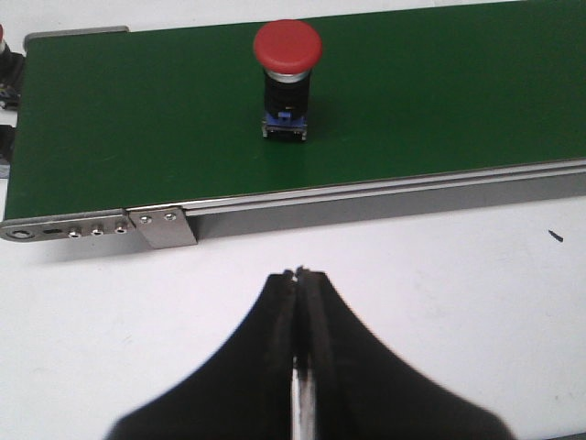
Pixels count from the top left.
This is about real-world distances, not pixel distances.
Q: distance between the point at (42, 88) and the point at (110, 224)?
11.9 centimetres
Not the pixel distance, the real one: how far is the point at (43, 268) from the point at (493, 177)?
33.5 centimetres
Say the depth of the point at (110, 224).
29.0 centimetres
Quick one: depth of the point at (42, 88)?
32.5 centimetres
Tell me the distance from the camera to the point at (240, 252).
35.1 centimetres
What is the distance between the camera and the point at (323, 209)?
36.9 centimetres
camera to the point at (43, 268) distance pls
34.0 centimetres
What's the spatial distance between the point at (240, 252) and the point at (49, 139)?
15.5 centimetres
